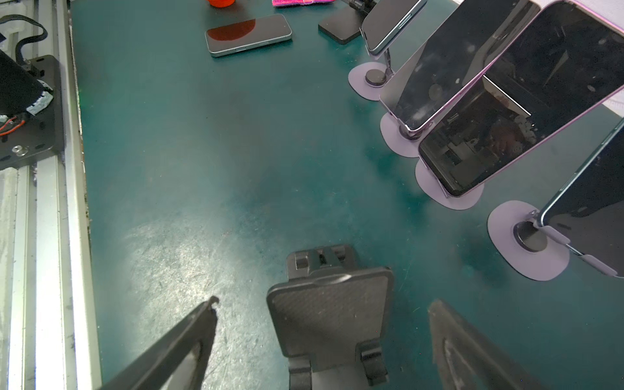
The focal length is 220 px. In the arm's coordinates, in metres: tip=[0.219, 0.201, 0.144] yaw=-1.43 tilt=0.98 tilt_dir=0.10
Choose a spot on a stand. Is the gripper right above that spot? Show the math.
Stand: pixel (534, 252)
Spot straight below the gripper: (318, 314)
Error right in the picture ≈ 0.241 m
Error up in the picture ≈ 0.055 m
Picture right, in the arm's axes = (cos(yaw), sin(yaw)) = (cos(-1.43), sin(-1.43)) = (0.140, -0.990)
Picture up, in the arm's axes = (-sin(yaw), cos(yaw)) = (0.990, 0.140)
Move = error right × picture right + error up × picture up = 0.241 × (0.140, -0.990) + 0.055 × (0.990, 0.140) = (0.088, -0.231) m
Target = tip + move = (0.219, 0.201) + (0.088, -0.231) = (0.307, -0.030) m
Length of the move = √(0.088² + (-0.231)²) = 0.247 m
Lined up (within 0.02 m)? 0.247 ≥ 0.02, so no
